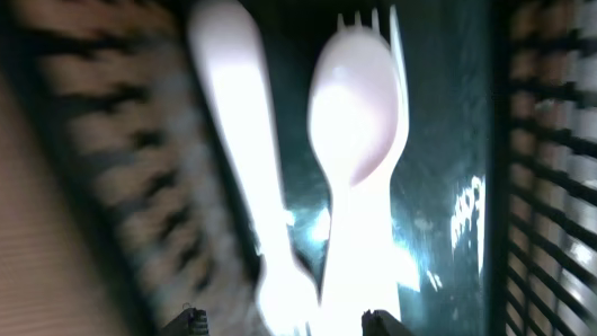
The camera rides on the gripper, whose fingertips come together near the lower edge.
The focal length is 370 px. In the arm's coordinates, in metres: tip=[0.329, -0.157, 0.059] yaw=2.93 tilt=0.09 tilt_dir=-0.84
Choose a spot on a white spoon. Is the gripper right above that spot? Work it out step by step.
White spoon: pixel (359, 100)
Where the gripper would land: (288, 225)
Gap right in the picture ~ 0.024 m
Gap up in the picture ~ 0.050 m
Picture right, in the arm's axes = (cos(yaw), sin(yaw)) = (cos(2.93), sin(2.93)) = (-0.978, 0.210)
Picture up, in the arm's axes = (-sin(yaw), cos(yaw)) = (-0.210, -0.978)
Move = gap right * picture right + gap up * picture up = 0.024 * (-0.978, 0.210) + 0.050 * (-0.210, -0.978) = (-0.034, -0.044) m
Goal = tip + move = (0.329, -0.157) + (-0.034, -0.044) = (0.295, -0.201) m
Distance to move = sqrt((-0.034)**2 + (-0.044)**2) = 0.056 m
Lined up (within 0.02 m)? 0.056 >= 0.02, so no
